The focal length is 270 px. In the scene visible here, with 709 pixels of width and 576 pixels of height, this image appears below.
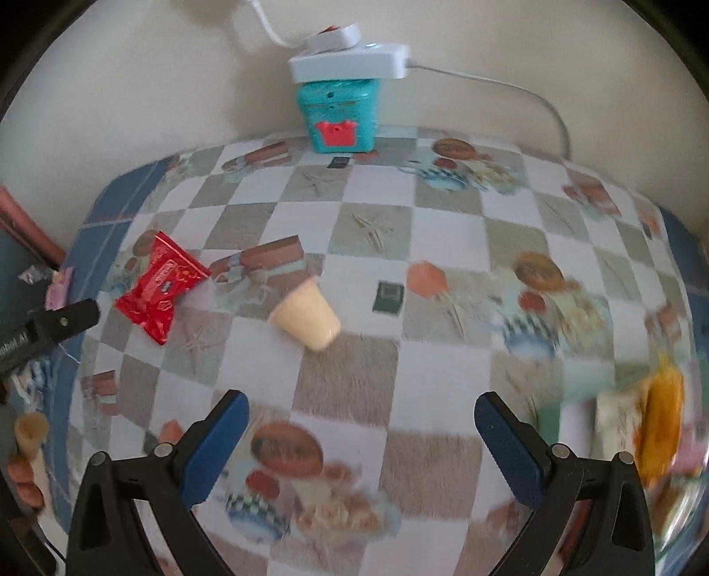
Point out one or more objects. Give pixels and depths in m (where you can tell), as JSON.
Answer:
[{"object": "white power adapter", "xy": [349, 61]}, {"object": "orange-yellow packet", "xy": [660, 426]}, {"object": "teal tin box", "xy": [338, 115], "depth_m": 0.216}, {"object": "pale yellow pudding cup", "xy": [307, 315], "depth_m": 0.164}]

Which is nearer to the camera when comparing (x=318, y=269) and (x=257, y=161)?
(x=318, y=269)

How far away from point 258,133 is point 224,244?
0.685ft

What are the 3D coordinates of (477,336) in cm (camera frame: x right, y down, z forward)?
(8.3, 1.8, 17.9)

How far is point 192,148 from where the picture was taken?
324mm

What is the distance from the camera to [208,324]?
0.662ft

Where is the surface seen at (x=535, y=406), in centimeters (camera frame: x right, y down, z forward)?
(12.4, 6.7, 15.5)

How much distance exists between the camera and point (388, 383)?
17.3 cm

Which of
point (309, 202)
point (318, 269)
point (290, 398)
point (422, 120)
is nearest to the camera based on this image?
point (290, 398)

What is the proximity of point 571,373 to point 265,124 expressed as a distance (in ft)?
1.476

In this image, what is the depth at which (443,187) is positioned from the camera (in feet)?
0.773

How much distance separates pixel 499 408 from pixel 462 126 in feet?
1.095

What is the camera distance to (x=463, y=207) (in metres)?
0.224

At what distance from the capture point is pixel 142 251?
9.81 inches

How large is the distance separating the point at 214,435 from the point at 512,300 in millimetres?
206

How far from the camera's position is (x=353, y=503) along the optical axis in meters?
0.144

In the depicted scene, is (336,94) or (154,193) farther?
(154,193)

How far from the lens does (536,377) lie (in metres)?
0.162
